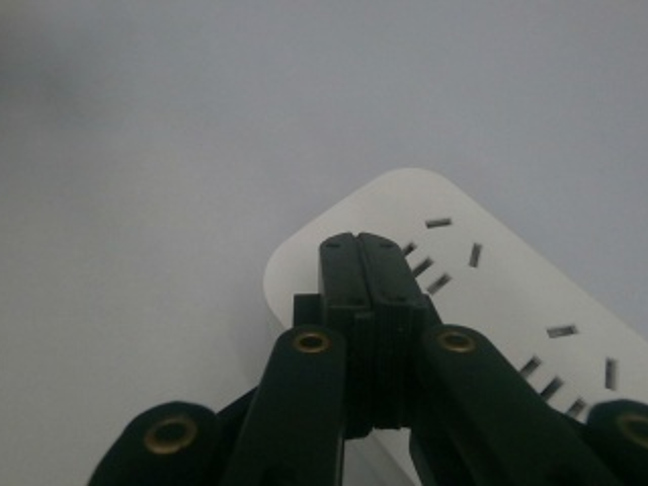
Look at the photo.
- Report the depth value at the spot at pixel [73, 191]. (in cm)
= 17.3
- Which of the spot at pixel [148, 209] and the spot at pixel [108, 69] is at the greater distance from the camera?
= spot at pixel [108, 69]
- In this picture, how far from the camera is the spot at pixel [280, 225] (cm)?
= 16.6
- How much distance separates the camera from the spot at pixel [316, 322] (cm)?
= 8.2
- Of the spot at pixel [286, 353] and the spot at pixel [148, 118], is the latter farther from the camera? True or false?
= True
- how far the spot at pixel [286, 353] from the spot at pixel [148, 118]
(in cm)
= 16.3
